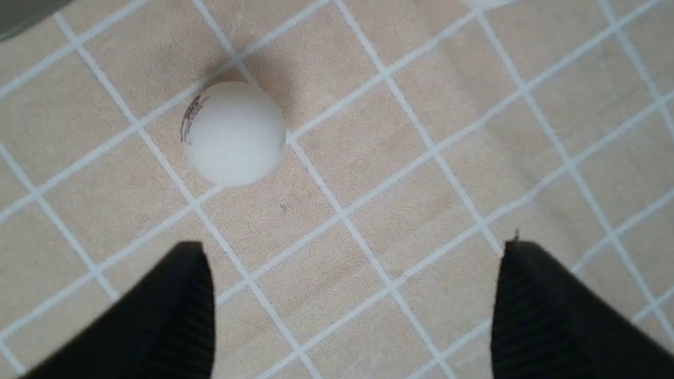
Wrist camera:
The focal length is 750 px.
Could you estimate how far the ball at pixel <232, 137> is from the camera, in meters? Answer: 0.271 m
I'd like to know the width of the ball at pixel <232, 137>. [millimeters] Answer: 38 mm
